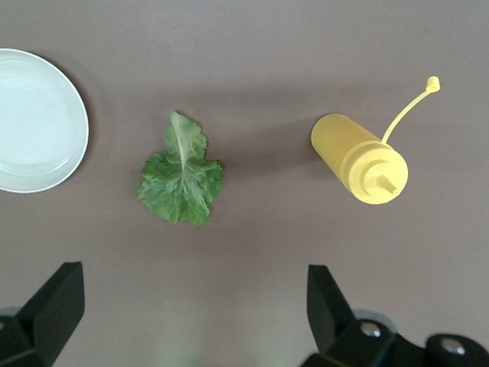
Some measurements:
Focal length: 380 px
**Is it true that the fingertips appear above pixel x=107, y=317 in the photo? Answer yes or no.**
Yes

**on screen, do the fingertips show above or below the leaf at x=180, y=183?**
Below

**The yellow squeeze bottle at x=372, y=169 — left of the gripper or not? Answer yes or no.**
No

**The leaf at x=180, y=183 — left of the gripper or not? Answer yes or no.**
Yes

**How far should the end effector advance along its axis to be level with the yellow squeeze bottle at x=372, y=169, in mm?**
211 millimetres

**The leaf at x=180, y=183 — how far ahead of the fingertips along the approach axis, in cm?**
37.0 centimetres

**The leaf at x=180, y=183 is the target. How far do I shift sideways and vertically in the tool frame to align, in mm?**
Left 47 millimetres; down 51 millimetres

